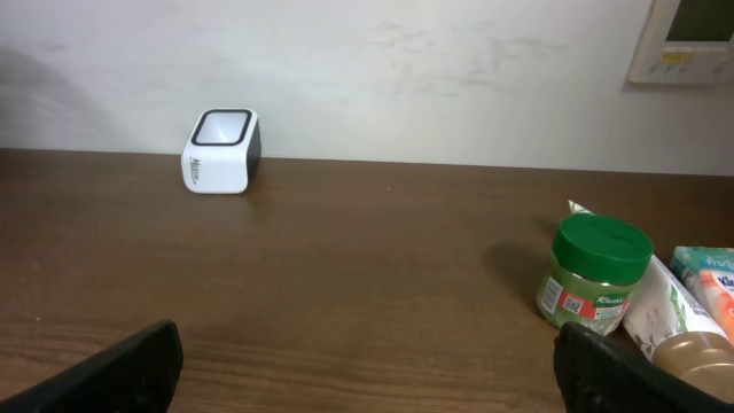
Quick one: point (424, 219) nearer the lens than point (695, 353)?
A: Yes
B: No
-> B
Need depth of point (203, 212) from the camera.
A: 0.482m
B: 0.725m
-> A
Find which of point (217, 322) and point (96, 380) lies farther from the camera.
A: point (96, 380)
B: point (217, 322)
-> B
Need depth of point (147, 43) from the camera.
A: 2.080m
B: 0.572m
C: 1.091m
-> B
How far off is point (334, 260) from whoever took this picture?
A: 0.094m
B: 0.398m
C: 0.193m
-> B
